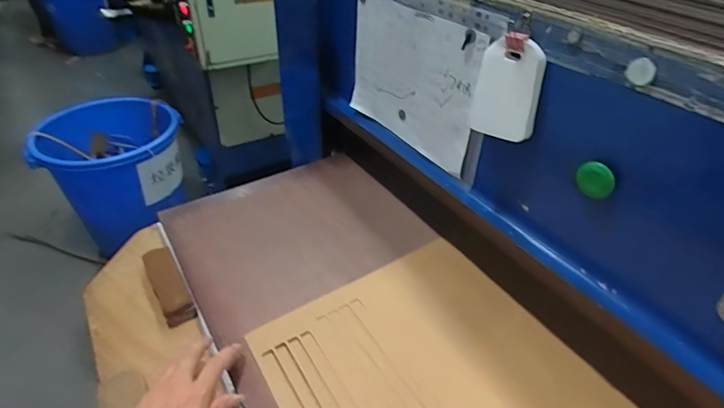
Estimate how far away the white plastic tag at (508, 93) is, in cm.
50.7
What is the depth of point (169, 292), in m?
0.645
